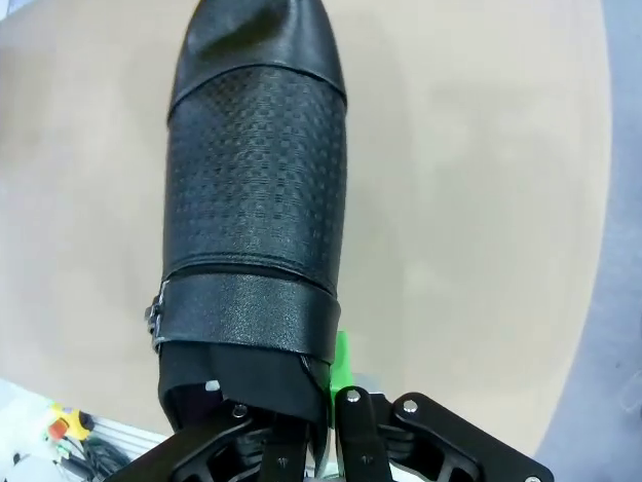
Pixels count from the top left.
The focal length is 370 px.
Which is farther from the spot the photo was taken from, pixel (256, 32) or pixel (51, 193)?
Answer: pixel (51, 193)
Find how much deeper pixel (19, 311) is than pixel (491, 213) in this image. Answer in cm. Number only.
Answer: 12.3
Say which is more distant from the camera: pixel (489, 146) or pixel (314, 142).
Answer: pixel (489, 146)
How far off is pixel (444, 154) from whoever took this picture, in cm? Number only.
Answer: 29.3
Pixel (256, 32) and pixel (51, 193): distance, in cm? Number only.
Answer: 38.0
